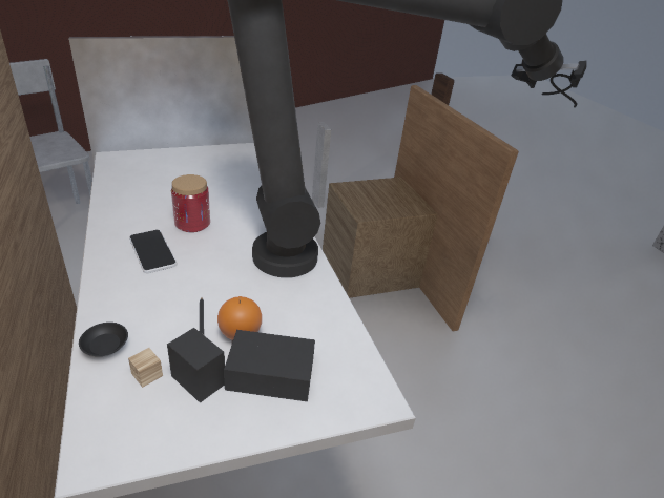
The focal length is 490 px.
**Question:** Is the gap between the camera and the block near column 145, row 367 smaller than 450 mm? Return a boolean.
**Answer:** false

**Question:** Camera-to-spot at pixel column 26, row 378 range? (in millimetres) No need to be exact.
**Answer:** 1053 mm

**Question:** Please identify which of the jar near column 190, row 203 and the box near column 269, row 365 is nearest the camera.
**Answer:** the box

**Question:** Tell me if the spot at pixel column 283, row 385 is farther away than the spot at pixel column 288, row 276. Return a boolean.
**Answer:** false

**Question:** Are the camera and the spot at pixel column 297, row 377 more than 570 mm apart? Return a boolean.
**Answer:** true

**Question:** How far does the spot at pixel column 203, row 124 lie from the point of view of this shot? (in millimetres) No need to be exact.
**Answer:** 1458 mm

